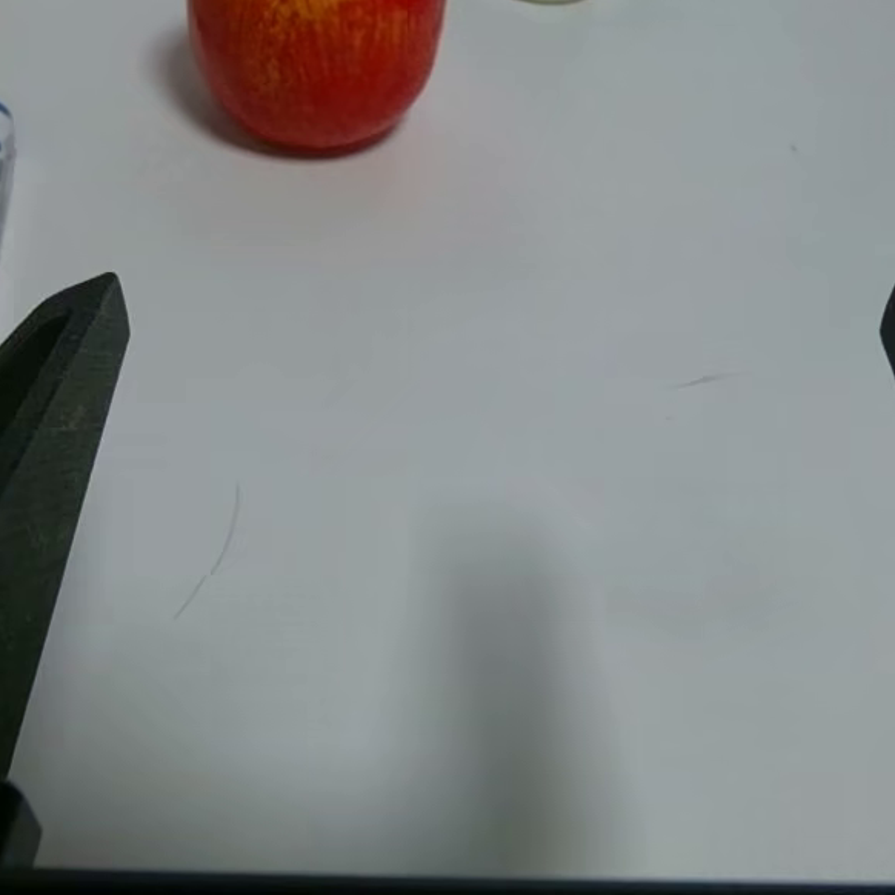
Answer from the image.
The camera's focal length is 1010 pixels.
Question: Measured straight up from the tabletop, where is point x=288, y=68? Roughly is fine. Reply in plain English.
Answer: Its height is 4 centimetres.

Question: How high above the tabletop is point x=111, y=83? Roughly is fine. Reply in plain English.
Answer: It's 0 centimetres up.

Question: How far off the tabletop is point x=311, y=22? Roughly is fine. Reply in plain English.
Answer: It's 5 centimetres up.

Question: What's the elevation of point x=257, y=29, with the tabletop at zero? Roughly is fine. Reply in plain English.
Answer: Its height is 5 centimetres.

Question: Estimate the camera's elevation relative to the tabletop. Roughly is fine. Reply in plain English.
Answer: The camera is at 20 centimetres.

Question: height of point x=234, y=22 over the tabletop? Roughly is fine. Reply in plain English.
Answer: Its height is 5 centimetres.

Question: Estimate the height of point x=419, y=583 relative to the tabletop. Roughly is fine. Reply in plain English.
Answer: Its height is 0 centimetres.

